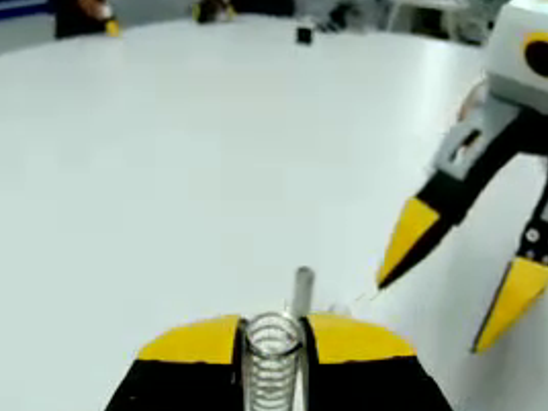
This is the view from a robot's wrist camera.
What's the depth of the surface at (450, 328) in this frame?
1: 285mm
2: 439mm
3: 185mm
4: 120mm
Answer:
1
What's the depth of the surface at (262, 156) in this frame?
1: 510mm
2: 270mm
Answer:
1
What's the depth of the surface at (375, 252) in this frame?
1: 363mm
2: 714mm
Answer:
1
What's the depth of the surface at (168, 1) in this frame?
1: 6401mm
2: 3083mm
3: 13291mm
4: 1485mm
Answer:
4
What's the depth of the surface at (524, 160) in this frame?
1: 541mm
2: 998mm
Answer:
1
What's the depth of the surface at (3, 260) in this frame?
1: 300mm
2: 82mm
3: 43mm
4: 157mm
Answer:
1
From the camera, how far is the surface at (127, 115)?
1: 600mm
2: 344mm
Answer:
1
